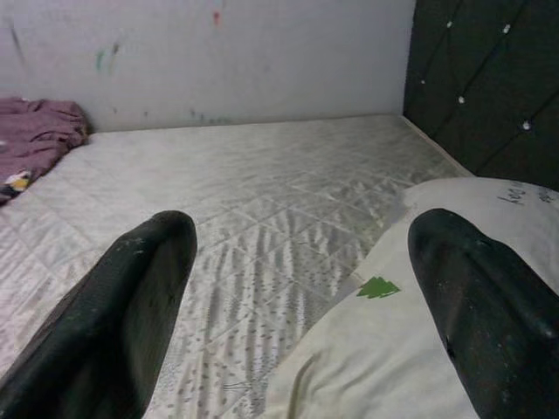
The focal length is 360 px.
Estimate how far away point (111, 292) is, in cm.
6.2
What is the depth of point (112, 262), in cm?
7.0
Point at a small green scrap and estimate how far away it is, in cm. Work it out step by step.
Position in the image: (377, 287)
Endpoints: (362, 287), (397, 287)
Apparent size = 397 − 362 = 35 px
Actual size ≈ 4.1 cm
Distance = focal length × actual size / apparent size = 360 × 4.1 / 35 = 42.2 cm
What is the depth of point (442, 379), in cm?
31.1
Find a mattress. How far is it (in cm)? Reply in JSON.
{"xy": [288, 200], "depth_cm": 86.7}
